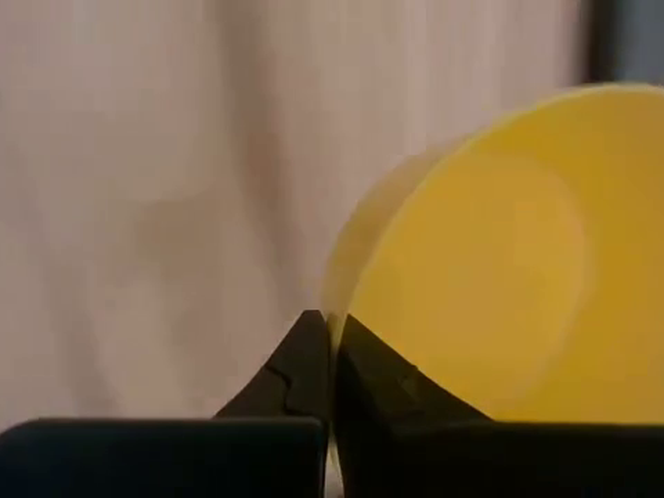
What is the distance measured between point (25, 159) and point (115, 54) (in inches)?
2.98

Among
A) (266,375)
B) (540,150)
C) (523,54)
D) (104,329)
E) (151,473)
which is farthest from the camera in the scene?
(523,54)

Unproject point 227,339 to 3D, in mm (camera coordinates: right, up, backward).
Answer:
(-72, -62, -301)

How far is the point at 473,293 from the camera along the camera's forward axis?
0.15m

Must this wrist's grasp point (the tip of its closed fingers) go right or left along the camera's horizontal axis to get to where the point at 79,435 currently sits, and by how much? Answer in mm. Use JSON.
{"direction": "left", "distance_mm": 20}

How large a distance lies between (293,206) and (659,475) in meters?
0.27

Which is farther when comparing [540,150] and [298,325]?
[540,150]

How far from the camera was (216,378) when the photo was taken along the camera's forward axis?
305 millimetres

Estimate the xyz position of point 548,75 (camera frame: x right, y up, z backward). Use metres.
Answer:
(0.165, 0.133, -0.357)

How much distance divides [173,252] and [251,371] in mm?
103

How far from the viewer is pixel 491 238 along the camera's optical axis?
0.14 metres

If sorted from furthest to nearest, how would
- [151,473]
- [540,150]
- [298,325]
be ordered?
[540,150] > [298,325] > [151,473]

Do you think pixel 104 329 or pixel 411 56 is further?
pixel 411 56

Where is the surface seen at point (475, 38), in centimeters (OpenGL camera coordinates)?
(10.0, 14.8, -32.3)

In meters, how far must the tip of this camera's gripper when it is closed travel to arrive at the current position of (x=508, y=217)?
0.07

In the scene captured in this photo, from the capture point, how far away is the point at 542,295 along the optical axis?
15.4cm

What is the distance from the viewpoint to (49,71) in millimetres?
224

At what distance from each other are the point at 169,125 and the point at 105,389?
172 mm

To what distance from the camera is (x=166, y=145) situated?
0.26 m

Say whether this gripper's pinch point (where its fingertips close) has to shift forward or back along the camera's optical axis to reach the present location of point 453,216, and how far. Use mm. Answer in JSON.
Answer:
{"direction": "forward", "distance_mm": 28}

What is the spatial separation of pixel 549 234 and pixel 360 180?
0.584 ft

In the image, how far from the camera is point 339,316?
96 millimetres

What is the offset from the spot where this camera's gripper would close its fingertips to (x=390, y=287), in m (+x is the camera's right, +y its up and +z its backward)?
(0.017, 0.007, -0.028)

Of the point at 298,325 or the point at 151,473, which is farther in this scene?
the point at 298,325

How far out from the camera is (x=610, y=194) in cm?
13.9

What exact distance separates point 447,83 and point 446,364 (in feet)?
0.77

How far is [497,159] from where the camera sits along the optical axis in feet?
0.44
